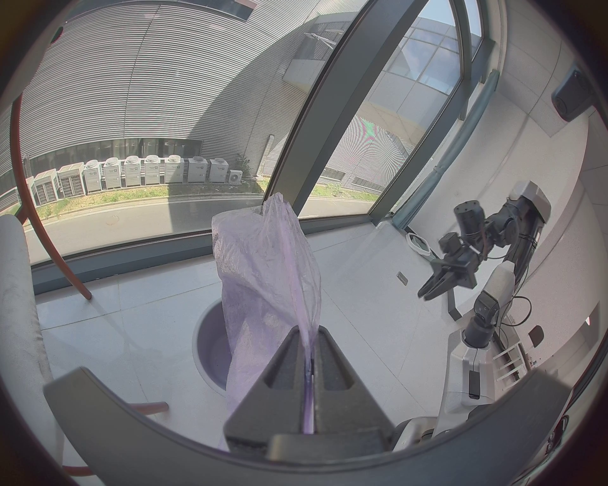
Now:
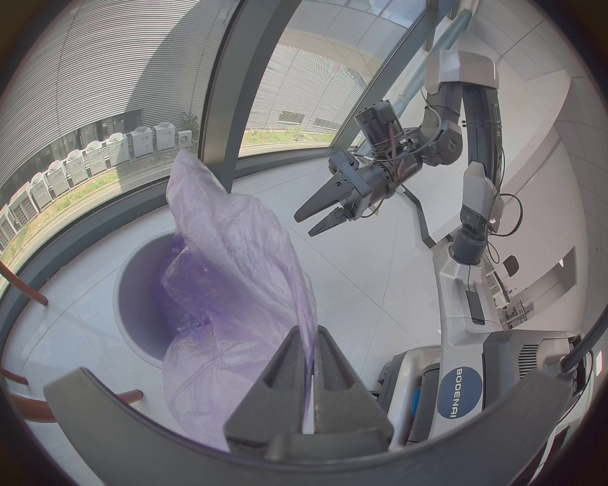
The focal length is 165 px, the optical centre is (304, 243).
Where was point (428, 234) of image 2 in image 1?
[454, 307]
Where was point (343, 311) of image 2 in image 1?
[360, 376]
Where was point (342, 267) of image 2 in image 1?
[366, 335]
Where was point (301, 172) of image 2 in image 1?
[341, 238]
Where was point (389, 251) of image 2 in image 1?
[413, 323]
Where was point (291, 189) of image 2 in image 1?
[330, 255]
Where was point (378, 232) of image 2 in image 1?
[404, 303]
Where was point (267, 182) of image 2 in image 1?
[310, 245]
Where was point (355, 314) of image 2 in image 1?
[371, 380]
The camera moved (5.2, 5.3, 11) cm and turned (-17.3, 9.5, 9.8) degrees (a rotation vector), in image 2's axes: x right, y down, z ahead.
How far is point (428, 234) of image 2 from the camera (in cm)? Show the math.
Match in image 1: (454, 307)
Lens distortion: too large to triangulate
Estimated depth ≈ 146.8 cm
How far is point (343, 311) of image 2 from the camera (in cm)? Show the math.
Match in image 1: (360, 376)
Lens distortion: too large to triangulate
Estimated depth ≈ 58.3 cm
